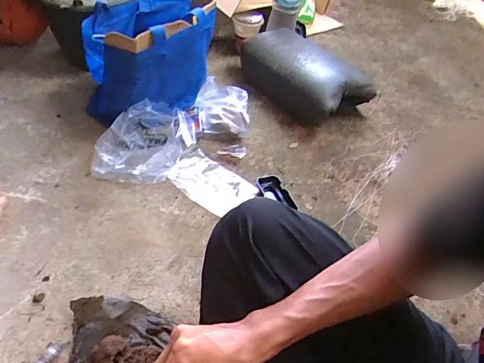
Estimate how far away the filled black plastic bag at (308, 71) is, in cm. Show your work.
Endpoints: (249, 38), (354, 106)
Physical span ≈ 34.8 cm
Apparent span = sqrt((354 - 249)^2 + (106 - 38)^2) = 125 px
Focal length ≈ 410 px
Depth = focal length * physical span / apparent span = 410 * 34.8 / 125 = 114.1 cm
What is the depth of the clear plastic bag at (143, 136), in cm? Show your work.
Endpoints: (95, 142), (196, 142)
Physical span ≈ 21.8 cm
Apparent span = 196 - 95 = 101 px
Depth = focal length * physical span / apparent span = 410 * 21.8 / 101 = 88.5 cm
